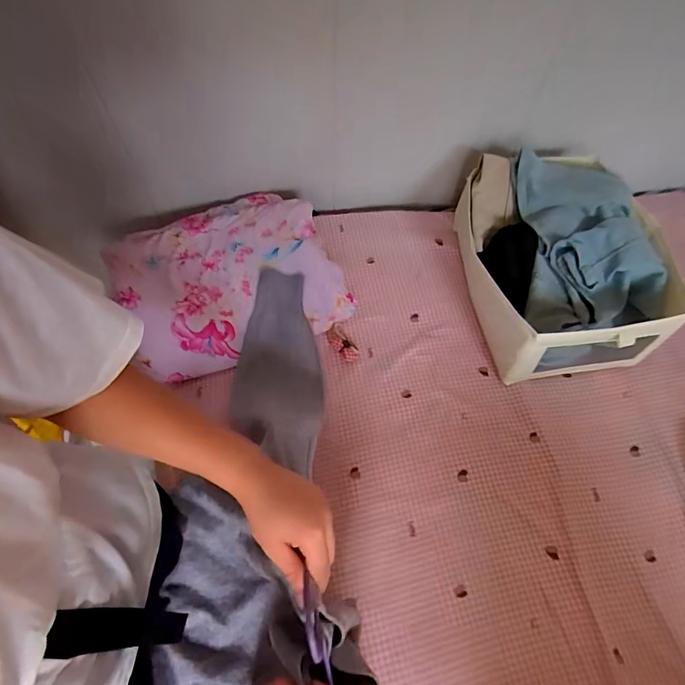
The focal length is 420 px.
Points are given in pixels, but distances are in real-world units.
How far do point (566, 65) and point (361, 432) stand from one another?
69.8 centimetres

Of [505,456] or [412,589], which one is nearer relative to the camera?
[412,589]

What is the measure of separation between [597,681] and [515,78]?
0.916 metres

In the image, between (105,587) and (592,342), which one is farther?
(592,342)

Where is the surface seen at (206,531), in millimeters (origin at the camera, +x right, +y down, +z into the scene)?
(-200, 278, 622)

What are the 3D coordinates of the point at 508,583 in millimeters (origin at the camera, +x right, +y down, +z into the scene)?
(248, 360, 630)

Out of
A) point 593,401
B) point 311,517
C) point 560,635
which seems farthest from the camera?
point 593,401

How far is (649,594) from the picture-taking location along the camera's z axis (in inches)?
25.04

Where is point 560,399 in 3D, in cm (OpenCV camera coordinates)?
(40.0, 10.4, 77.3)

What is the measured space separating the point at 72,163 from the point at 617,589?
3.630ft

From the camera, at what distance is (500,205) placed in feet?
2.778

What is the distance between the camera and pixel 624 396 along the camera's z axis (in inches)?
30.93

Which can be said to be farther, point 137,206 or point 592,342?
point 137,206

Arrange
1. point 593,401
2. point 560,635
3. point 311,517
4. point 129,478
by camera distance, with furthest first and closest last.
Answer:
point 593,401
point 560,635
point 129,478
point 311,517

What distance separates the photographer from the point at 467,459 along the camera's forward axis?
2.322 ft

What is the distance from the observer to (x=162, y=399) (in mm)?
386

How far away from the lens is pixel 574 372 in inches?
31.27

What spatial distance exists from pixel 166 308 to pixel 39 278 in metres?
0.506

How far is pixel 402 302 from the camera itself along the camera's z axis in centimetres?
86.8

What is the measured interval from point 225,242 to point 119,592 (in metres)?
0.576

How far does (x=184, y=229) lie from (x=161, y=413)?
1.743 feet

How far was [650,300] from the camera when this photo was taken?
734 mm

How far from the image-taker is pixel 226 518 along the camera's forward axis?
626 millimetres
